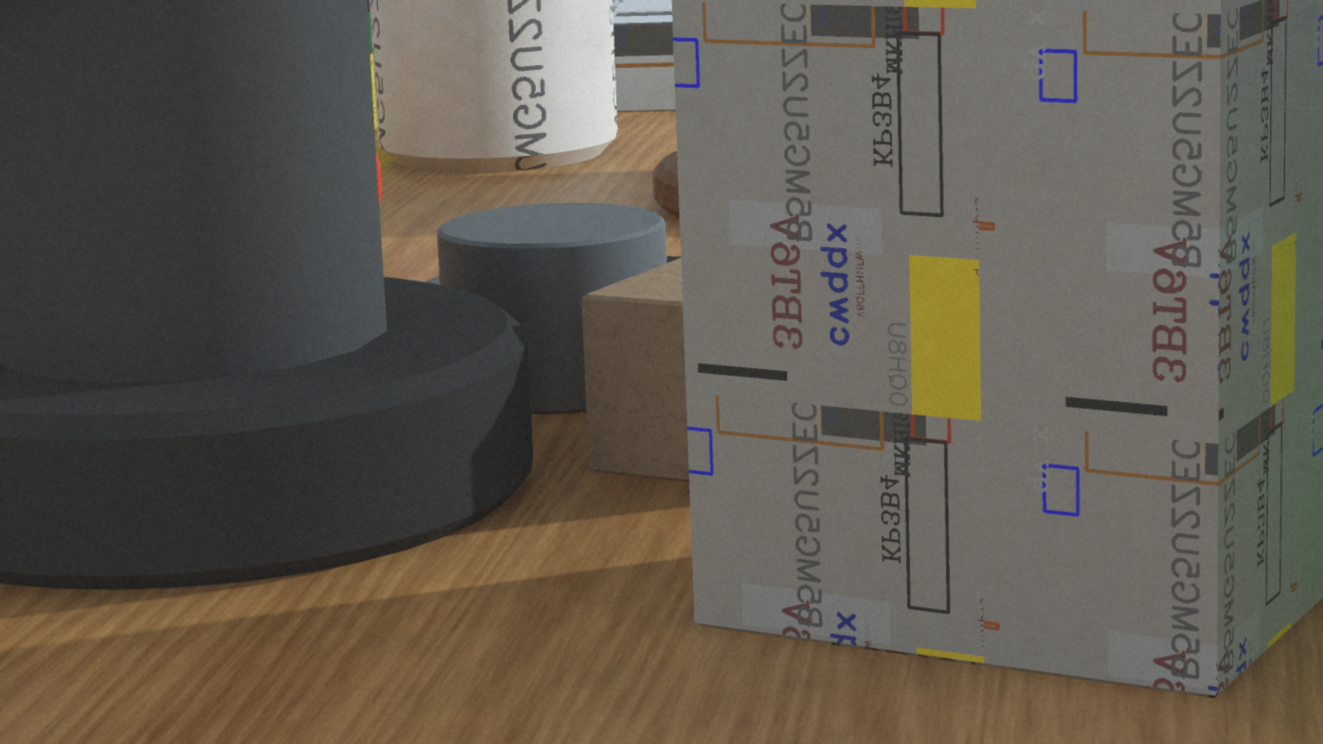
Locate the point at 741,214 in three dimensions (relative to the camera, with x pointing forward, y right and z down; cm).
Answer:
(51.7, 1.4, -2.7)

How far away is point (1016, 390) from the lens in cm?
49.8

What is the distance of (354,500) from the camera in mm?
580

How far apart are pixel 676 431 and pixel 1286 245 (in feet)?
0.55

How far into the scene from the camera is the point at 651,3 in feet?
4.04

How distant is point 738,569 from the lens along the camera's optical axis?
0.53 metres

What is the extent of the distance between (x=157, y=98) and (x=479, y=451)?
0.10 metres

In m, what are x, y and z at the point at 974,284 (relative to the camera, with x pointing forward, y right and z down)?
(0.497, 0.052, -0.015)

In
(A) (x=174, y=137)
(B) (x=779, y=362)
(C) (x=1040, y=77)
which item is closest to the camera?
(C) (x=1040, y=77)

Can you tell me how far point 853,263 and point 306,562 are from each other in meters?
0.14

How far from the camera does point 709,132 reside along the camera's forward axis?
516 mm

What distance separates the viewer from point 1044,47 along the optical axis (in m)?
0.48

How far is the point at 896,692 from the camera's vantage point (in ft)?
1.65

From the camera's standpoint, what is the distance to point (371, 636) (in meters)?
0.54

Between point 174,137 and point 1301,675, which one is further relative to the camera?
point 174,137

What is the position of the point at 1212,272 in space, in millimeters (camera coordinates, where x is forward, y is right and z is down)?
(476, 88, -16)

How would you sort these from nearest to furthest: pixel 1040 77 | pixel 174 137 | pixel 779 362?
pixel 1040 77
pixel 779 362
pixel 174 137

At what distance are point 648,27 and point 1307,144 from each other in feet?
2.20

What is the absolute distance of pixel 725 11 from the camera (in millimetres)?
509

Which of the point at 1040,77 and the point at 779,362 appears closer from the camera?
the point at 1040,77

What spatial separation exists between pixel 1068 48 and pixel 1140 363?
53mm

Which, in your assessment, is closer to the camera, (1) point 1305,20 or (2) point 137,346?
(1) point 1305,20

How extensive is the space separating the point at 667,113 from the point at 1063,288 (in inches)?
26.94
